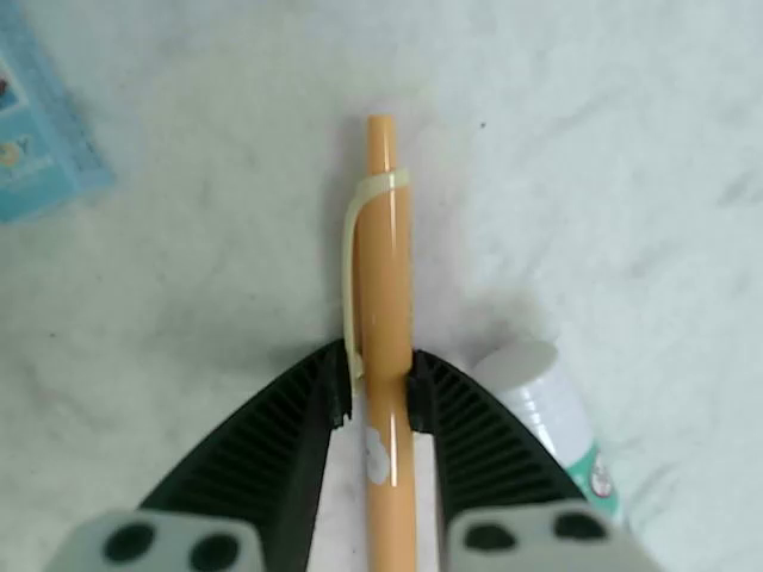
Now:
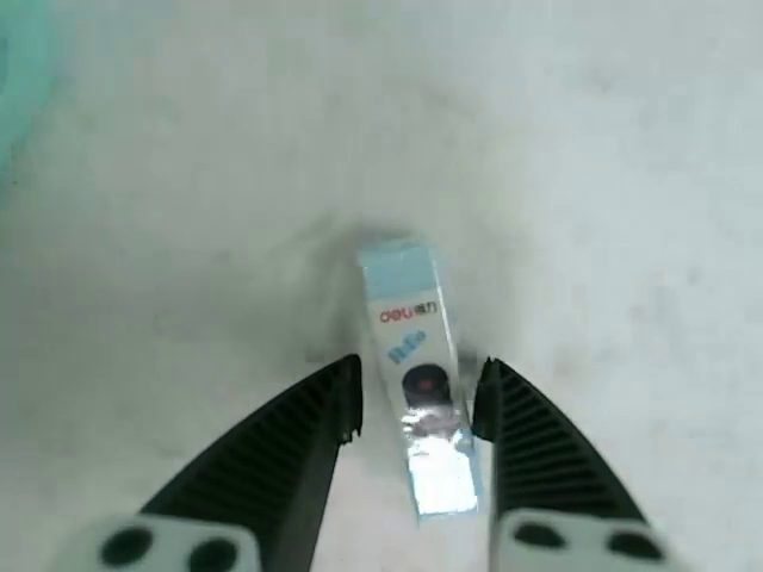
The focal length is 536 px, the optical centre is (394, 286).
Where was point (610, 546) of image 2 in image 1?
on the gripper
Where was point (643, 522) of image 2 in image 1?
on the gripper
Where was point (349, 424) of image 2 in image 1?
on the gripper
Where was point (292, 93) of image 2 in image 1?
out of view
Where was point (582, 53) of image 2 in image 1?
out of view
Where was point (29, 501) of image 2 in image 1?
out of view
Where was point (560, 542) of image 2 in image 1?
on the gripper
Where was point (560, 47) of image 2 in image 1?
out of view
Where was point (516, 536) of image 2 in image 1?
on the gripper
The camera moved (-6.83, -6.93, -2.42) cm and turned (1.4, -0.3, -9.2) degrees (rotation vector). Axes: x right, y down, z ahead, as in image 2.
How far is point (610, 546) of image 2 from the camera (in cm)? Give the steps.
Match in image 1: it moves with the camera, so can't triangulate
Estimated depth ~ 7.3 cm
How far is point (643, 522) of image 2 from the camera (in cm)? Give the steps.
Match in image 1: it moves with the camera, so can't triangulate
Estimated depth ~ 8.1 cm
